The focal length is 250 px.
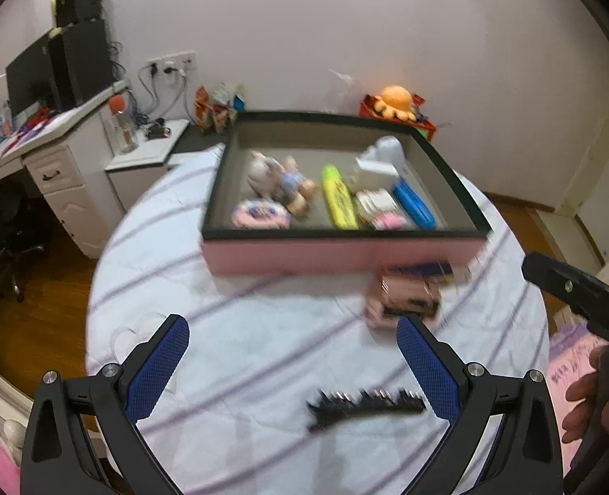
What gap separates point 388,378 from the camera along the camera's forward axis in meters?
0.172

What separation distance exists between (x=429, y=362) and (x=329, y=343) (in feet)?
0.393

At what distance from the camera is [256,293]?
0.210 m

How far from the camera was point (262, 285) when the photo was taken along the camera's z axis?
0.705 feet

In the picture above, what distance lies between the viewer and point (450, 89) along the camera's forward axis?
969 mm

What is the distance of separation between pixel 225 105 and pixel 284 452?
1.131m

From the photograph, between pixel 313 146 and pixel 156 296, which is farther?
pixel 313 146

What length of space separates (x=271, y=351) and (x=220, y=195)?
0.159 metres

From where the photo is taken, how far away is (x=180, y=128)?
3.179 ft

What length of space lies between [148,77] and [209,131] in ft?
1.463

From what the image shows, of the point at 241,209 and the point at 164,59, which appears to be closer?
the point at 241,209

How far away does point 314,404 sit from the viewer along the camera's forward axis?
0.155 metres

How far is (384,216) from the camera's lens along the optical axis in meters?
0.250

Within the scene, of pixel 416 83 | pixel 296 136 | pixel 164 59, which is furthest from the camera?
pixel 416 83

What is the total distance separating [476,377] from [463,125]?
5.221 ft

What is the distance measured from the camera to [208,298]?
0.200 meters

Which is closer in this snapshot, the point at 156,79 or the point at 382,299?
the point at 382,299

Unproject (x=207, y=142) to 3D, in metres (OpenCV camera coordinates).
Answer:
(-0.413, -0.449, 0.951)

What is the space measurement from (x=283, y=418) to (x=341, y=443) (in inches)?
1.81

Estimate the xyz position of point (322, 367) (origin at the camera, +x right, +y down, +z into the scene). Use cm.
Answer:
(1.5, 9.1, 17.5)

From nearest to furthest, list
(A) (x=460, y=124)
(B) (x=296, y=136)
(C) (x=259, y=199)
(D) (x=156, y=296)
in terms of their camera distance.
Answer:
(D) (x=156, y=296)
(C) (x=259, y=199)
(B) (x=296, y=136)
(A) (x=460, y=124)

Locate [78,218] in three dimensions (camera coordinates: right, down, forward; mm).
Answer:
(-983, -123, 758)

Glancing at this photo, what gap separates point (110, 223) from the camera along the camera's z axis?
856 mm
